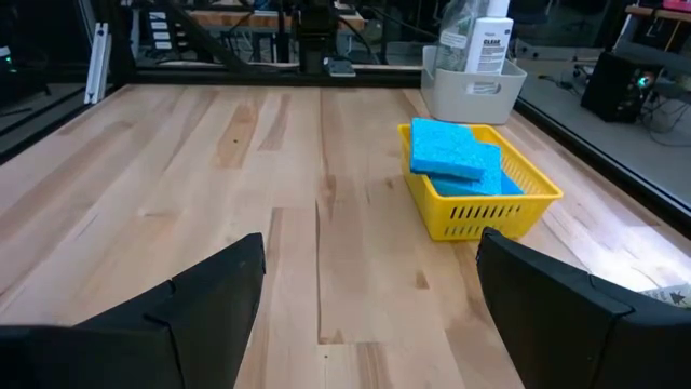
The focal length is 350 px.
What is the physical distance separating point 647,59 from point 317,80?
11.066 ft

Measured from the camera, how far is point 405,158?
40.5cm

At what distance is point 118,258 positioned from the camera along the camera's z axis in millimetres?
290

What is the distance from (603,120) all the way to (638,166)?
2.786 ft

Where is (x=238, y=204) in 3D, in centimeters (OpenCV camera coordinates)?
(-10.8, 1.4, 36.1)

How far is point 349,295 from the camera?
0.269m

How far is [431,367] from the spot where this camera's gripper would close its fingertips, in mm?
153

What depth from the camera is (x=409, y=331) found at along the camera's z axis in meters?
0.244

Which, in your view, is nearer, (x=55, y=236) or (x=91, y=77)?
(x=55, y=236)

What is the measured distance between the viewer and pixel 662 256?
31.7cm

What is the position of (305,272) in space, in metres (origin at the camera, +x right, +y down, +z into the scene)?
(-0.031, 0.066, 0.286)

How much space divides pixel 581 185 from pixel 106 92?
759 millimetres

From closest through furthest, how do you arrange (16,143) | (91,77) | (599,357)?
(599,357) → (16,143) → (91,77)

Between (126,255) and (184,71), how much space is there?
506mm

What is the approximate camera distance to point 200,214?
0.344 meters

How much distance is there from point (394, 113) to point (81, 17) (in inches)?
24.24

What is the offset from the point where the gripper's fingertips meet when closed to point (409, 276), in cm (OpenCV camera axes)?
(4.4, 5.1, 18.0)

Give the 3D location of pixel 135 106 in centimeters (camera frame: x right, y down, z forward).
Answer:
(-34.6, -14.1, 58.1)

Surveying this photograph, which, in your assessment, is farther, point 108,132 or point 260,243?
point 108,132

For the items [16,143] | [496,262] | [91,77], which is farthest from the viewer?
[91,77]

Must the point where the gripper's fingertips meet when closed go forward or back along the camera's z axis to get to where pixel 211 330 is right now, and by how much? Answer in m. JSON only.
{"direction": "back", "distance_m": 0.037}

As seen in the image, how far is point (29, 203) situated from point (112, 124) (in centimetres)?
20.4

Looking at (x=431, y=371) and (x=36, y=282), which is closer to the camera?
(x=431, y=371)

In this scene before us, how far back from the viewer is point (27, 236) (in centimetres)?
30.5

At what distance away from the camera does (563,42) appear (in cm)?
454.9

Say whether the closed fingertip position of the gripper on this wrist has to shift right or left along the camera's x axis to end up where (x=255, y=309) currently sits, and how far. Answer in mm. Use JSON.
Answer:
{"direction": "left", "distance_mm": 35}

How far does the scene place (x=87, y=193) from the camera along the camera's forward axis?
1.188 feet
